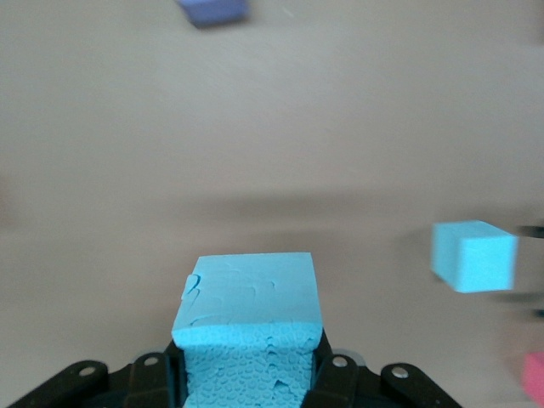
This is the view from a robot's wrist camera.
I'm trying to tell which is farther from the camera, the point at [242, 60] or the point at [80, 291]. Reply in plain English. the point at [80, 291]
Give me the depth of the point at [268, 31]. (Unit: millimeters) A rough figure will do. Reply in plain English. Estimated at 343 mm.
Say which is more distant from the camera: the point at [453, 373] or the point at [269, 105]. Reply in plain English. The more distant is the point at [453, 373].
